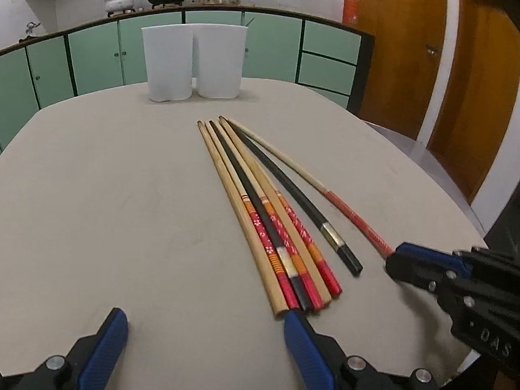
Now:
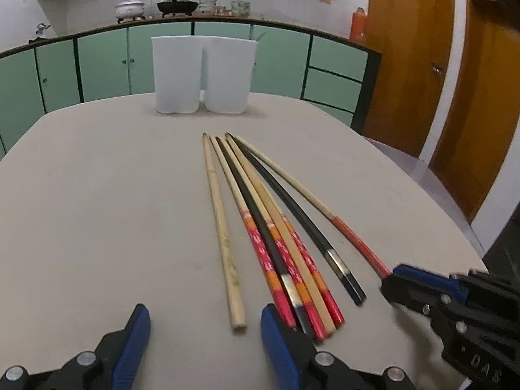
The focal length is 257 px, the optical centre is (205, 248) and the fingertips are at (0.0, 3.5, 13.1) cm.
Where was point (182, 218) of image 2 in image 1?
[179, 200]
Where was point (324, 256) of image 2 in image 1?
[319, 229]
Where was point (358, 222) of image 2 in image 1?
[352, 197]
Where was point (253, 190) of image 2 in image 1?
[247, 169]
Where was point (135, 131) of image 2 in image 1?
[129, 119]
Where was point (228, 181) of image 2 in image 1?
[223, 163]
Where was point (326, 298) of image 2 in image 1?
[321, 269]
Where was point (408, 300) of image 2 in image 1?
[413, 277]
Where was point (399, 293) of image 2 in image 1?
[405, 271]
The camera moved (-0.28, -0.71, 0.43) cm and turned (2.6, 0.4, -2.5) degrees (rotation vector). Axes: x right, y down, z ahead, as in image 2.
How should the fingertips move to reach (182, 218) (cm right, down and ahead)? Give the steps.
Match in image 1: (179, 200)
Lens distortion: small
Without the rotation = (179, 200) rotated by (-2.6, -0.4, 2.5) degrees = (179, 211)
Shift in y = 211 - 218 = -7 px, too small to triangulate
Depth by eye ~ 17.9 cm
Right of the camera = (x - centre x) * depth / focal length = (182 - 205) * 17.9 / 257 = -1.6 cm
Down from the camera = (y - centre y) * depth / focal length = (218 - 248) * 17.9 / 257 = -2.1 cm
Offset = (right, down, depth) - fingertips = (-1.6, -2.1, 17.9) - (0.0, 3.5, 13.1) = (-1.6, -5.6, 4.8) cm
Between the fingers? no
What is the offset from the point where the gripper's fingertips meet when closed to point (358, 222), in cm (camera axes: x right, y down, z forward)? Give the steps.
Match in image 1: (352, 197)
Lens distortion: too large to triangulate
Depth by eye ~ 18.6 cm
Right of the camera ~ 12.7 cm
Down from the camera ~ -2.1 cm
Offset = (right, down, depth) - fingertips = (12.7, -2.1, 18.6) - (0.0, 3.5, 13.1) = (12.7, -5.6, 5.5) cm
Between the fingers? no
